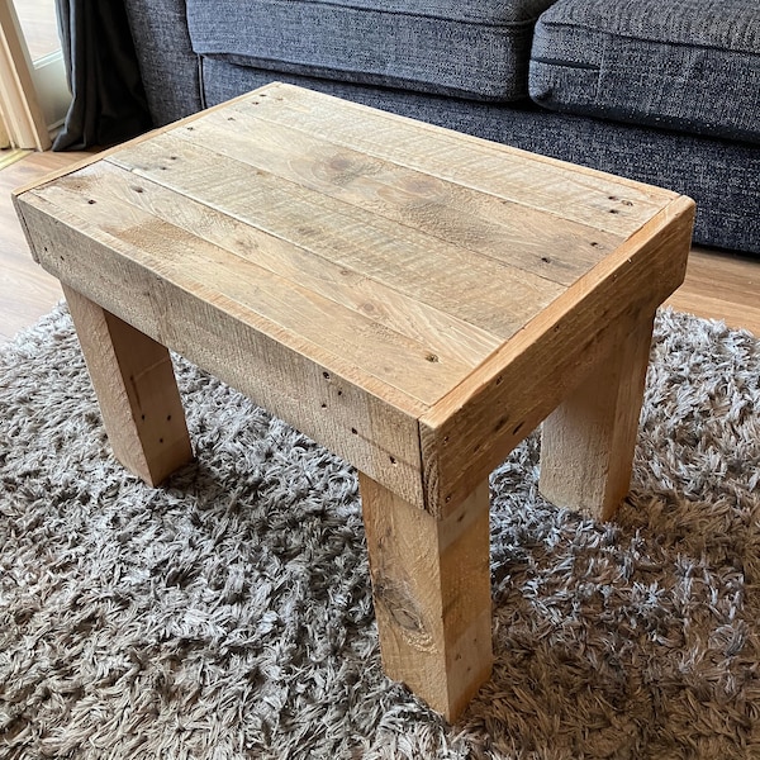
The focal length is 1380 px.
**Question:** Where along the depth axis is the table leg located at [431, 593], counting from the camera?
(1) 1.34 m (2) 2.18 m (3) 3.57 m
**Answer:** 1

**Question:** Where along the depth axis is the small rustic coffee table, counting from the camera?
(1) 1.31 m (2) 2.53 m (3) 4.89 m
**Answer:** 1

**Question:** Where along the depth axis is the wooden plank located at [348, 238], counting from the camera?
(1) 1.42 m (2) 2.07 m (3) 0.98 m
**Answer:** 1

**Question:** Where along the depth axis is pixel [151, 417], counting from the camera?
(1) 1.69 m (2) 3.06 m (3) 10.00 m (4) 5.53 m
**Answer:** 1

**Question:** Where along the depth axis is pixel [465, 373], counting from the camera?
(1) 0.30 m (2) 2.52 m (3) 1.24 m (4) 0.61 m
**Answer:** 3

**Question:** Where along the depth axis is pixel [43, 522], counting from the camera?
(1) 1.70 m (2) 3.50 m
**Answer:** 1

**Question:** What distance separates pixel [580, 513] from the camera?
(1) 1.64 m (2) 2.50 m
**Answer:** 1

